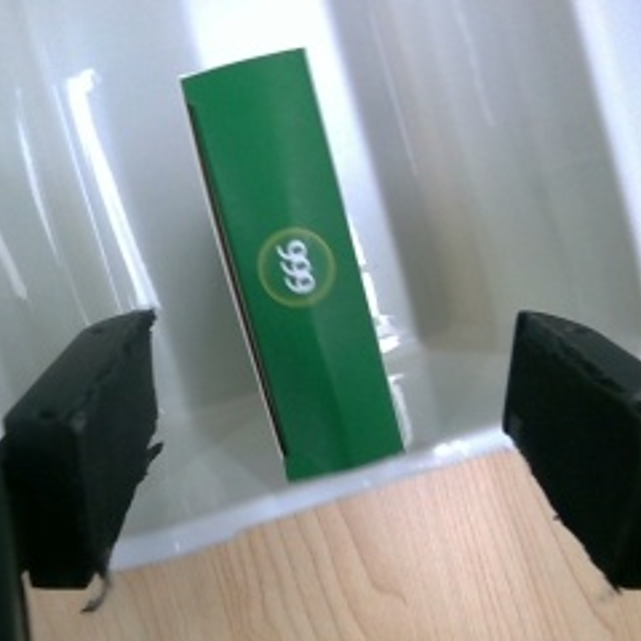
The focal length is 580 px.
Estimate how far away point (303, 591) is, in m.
0.274
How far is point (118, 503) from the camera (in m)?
0.082
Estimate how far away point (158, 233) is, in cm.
26.5
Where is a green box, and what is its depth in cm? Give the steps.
Location: (252, 100)
Edges: (241, 62), (342, 469)
Size in the image = sqrt((342 - 241)^2 + (469 - 62)^2) = 419 px
Physical size: about 9.5 cm
Distance from the camera = focal length * physical size / size in the image = 580 * 9.5 / 419 = 13.2 cm
